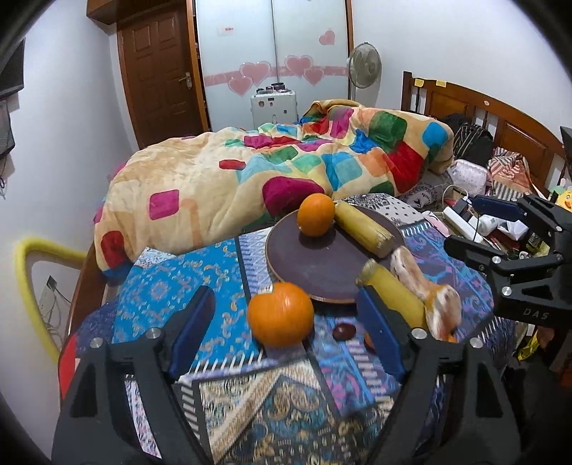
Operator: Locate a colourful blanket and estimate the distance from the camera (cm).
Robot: (250, 171), 53.4 centimeters
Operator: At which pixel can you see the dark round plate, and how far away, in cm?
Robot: (321, 265), 28.5 centimeters
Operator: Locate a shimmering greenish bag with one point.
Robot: This image doesn't seem to have a shimmering greenish bag in it.
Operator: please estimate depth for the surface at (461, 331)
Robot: About 17.8 centimeters
